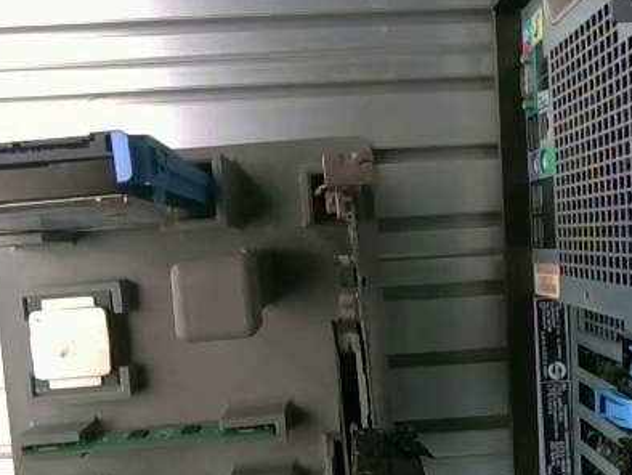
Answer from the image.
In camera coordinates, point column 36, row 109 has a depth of 37.6 cm.
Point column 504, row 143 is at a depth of 34.7 cm.
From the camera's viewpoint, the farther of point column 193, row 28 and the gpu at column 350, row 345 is point column 193, row 28.
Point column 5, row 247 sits 36.6 cm from the camera.
